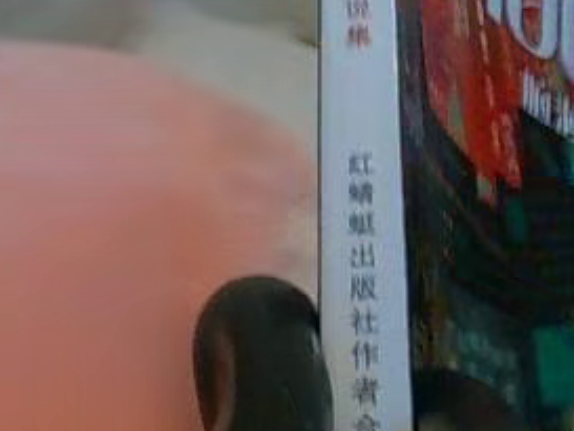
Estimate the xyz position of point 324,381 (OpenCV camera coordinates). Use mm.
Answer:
(4, 16, 83)

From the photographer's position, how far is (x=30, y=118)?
0.355m

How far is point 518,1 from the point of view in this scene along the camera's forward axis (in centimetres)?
16.8

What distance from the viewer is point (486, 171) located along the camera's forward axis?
151mm

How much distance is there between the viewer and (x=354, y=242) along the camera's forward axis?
9.4 cm

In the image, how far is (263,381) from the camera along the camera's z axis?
8.0cm

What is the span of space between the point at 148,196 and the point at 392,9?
22.4 cm

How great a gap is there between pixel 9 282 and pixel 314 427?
0.648 ft

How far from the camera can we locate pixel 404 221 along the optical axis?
9.5cm

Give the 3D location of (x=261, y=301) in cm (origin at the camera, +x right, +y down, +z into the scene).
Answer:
(-0.3, 1.0, 9.3)

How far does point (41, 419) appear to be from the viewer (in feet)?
0.710

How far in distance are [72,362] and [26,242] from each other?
0.055 metres

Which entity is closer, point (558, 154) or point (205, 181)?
point (558, 154)

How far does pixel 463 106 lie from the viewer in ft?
0.488

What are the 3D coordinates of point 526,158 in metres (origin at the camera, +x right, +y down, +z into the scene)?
(0.044, -0.010, 0.160)

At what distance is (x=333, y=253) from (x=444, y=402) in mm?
21

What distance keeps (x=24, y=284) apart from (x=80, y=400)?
4.7cm

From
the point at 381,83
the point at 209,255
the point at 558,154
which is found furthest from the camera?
the point at 209,255

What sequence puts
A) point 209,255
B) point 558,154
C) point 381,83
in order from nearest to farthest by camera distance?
point 381,83
point 558,154
point 209,255

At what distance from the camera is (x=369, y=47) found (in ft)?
0.339

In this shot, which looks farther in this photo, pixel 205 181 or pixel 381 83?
pixel 205 181

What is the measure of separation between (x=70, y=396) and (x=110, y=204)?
0.310ft
